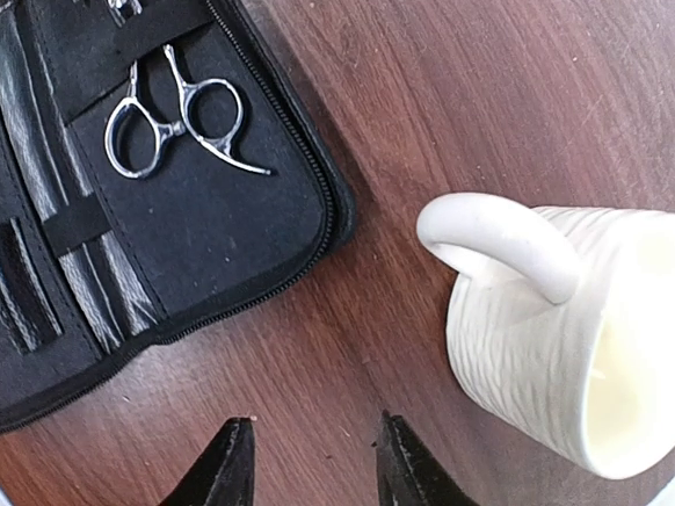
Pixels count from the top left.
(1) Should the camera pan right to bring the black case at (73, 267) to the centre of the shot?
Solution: no
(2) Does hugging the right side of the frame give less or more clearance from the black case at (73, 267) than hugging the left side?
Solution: more
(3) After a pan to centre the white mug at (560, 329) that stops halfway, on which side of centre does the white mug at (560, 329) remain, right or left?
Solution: right
